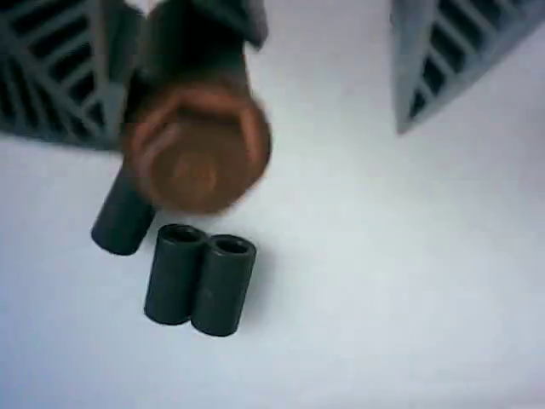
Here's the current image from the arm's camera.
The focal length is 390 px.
The camera sees the spot at (86, 253) at a depth of 0.246 meters.
